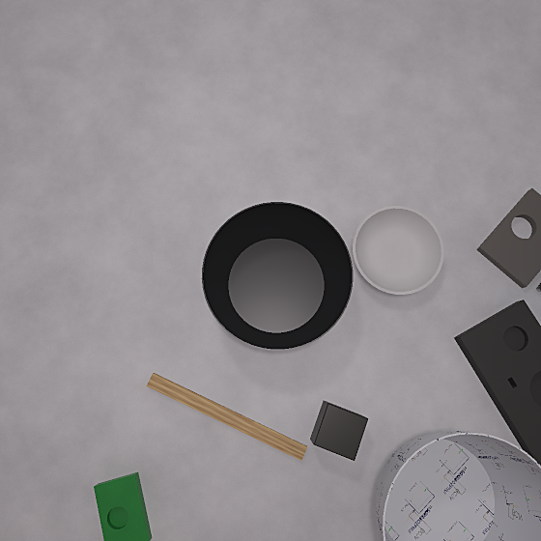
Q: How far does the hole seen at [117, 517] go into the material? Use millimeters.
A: 7 mm.
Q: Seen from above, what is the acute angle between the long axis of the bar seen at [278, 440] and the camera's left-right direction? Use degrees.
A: 25 deg.
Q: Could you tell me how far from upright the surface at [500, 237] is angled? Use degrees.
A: 90 deg.
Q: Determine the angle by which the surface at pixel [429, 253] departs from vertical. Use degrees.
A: 45 deg.
